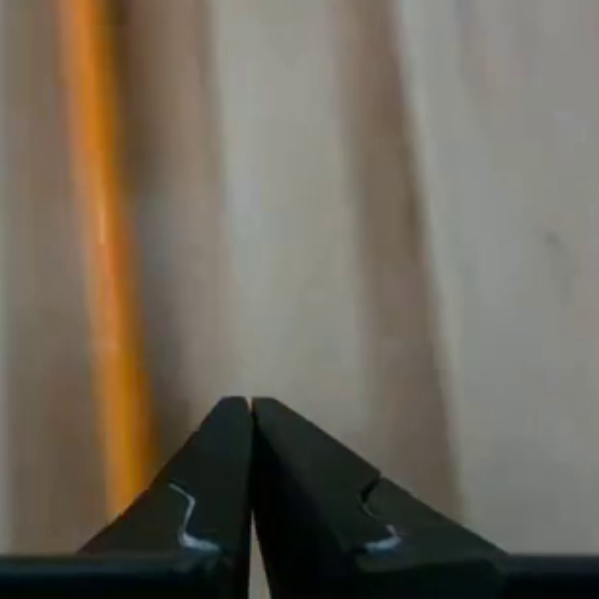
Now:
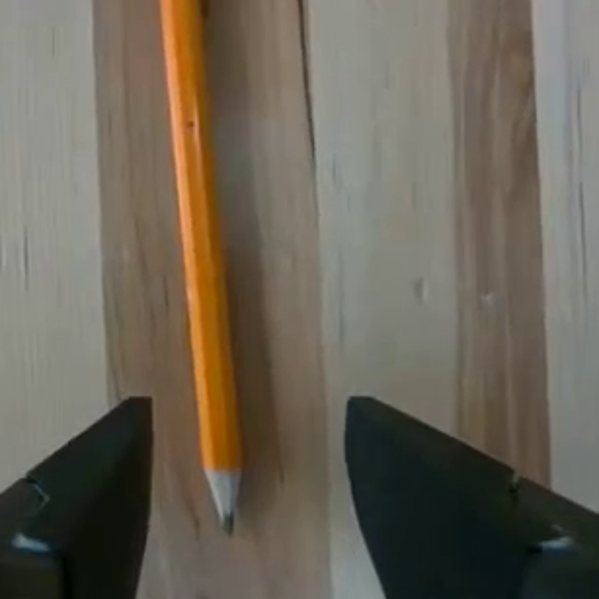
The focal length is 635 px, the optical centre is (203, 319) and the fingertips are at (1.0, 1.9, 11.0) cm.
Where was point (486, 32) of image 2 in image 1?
[369, 111]
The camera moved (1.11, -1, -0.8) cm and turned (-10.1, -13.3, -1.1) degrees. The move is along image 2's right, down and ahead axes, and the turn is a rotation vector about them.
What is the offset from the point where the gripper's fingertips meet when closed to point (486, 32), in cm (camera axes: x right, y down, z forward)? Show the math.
Match in image 1: (369, 111)
Lens distortion: small
With the camera's turn undone = (369, 111) rotated by (10.1, 13.3, 1.1) degrees = (569, -46)
Disparity in x = 569 − 486 = 83 px
Pixels from centre = 569 − 203 = 366 px
Depth = (focal length × move right − pixels from centre × move ahead) ÷ disparity = (635 × 1.11 − 366 × (-0.8)) ÷ 83 = (704.85 − (-292.8)) ÷ 83 = 997.65 ÷ 83 = 12.0 cm
Right of the camera = (x − centre x) × depth ÷ focal length = (486 − 203) × 12.0 ÷ 635 = 5.3 cm
Down from the camera = (y − centre y) × depth ÷ focal length = (32 − 319) × 12.0 ÷ 635 = -5.4 cm
Offset = (right, down, depth) − fingertips = (5.3, -5.4, 12.0) − (1.0, 1.9, 11.0) = (4.3, -7.3, 1.0) cm
Would closing now pinch that exact spot? no
